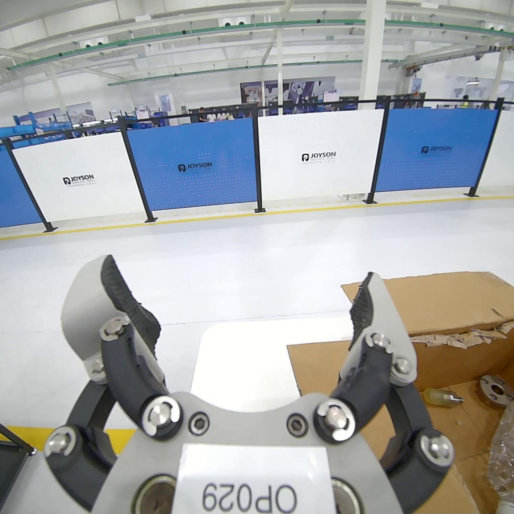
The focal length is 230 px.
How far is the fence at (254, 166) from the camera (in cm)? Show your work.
Physical span ≈ 116.2 cm
Opposite edges: (250, 105), (258, 211)
Span in the image = √((258 − 250)² + (211 − 105)²) = 106 px
Depth = focal length × physical span ÷ span in the image = 230 × 116.2 ÷ 106 = 252.1 cm
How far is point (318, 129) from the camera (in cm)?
253.2
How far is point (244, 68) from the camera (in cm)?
803.5
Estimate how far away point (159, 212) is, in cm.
306.6
